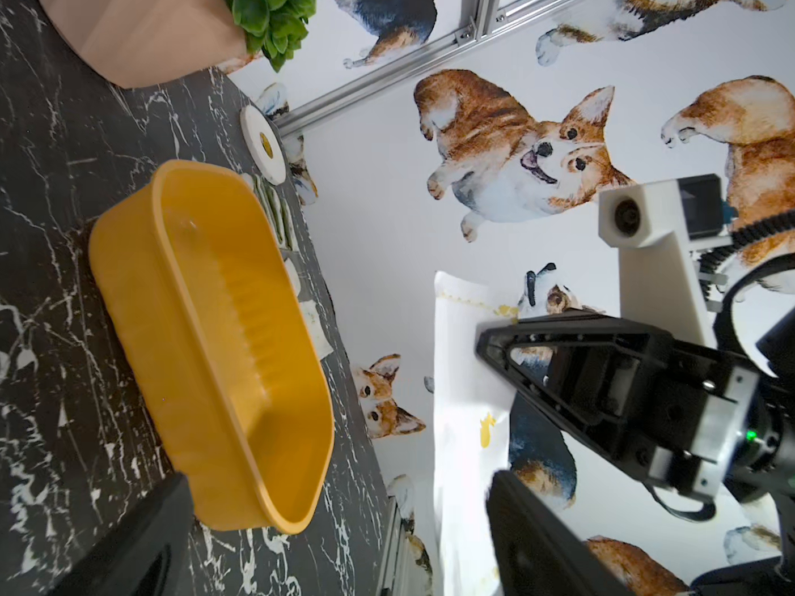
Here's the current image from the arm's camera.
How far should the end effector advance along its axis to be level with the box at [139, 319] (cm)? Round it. 12 cm.
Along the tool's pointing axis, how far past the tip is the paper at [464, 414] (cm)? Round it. 8 cm.
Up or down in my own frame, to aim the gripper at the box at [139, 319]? Down.
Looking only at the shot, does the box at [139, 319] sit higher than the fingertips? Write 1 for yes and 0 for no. 1.
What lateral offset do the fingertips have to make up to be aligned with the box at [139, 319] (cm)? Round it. Left 11 cm.
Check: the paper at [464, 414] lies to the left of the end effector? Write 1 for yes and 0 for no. 0
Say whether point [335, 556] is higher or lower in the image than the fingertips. Lower.
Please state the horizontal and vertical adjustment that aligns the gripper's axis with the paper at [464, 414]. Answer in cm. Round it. Right 6 cm / down 6 cm.
